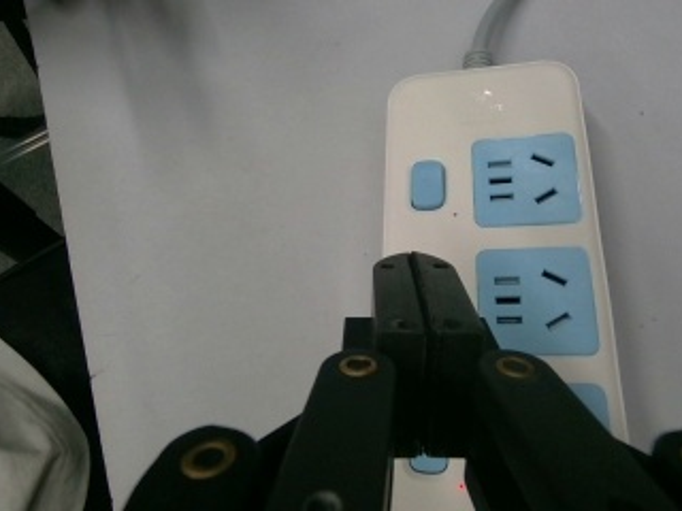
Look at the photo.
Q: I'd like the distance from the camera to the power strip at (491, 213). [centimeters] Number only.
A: 15.3
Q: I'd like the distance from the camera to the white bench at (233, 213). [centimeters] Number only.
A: 21.8
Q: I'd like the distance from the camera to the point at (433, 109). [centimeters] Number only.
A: 17.4
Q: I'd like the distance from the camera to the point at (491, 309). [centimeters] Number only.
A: 14.3
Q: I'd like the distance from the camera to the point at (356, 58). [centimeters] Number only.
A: 23.0
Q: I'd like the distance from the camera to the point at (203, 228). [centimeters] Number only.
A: 22.0
